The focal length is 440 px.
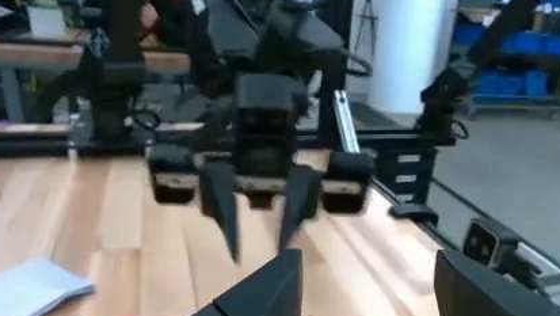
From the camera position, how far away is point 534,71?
4.227 m

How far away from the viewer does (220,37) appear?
464 mm

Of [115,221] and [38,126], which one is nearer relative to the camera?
[115,221]

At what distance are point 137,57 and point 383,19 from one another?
373.0cm

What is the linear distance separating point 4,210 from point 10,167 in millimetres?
150

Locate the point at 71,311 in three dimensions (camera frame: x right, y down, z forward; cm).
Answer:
(-16.4, 12.2, 35.9)

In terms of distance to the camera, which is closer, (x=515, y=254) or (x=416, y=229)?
(x=515, y=254)

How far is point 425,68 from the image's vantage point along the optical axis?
408.5 centimetres

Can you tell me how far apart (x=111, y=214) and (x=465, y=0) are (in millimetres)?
4604

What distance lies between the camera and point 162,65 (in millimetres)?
1835

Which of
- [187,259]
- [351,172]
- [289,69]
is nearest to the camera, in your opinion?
[351,172]

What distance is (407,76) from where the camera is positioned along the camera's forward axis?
160.80 inches

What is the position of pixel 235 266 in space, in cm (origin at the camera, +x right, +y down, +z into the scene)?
(-4.2, 10.6, 42.8)

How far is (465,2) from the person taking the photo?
4.314 m

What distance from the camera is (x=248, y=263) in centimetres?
43.5

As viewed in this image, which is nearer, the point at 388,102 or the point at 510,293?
the point at 510,293

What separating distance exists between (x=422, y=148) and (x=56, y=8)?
2130mm

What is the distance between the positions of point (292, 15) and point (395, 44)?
12.787 ft

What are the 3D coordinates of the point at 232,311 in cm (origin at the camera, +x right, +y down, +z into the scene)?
(-0.8, 2.5, 7.2)

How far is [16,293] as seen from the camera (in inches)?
14.64

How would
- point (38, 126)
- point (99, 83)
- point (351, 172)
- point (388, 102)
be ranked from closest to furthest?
1. point (351, 172)
2. point (99, 83)
3. point (38, 126)
4. point (388, 102)

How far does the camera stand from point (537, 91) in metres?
4.298

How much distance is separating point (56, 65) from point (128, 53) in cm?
146.0
